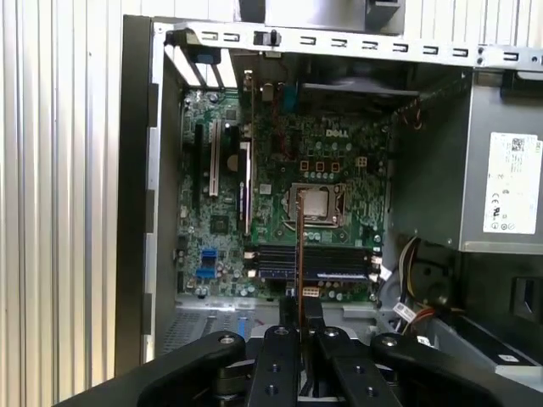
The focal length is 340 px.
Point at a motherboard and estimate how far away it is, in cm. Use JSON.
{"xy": [253, 153], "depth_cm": 32.7}
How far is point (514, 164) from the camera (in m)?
0.260
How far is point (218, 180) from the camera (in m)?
0.387
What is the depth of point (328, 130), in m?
0.395
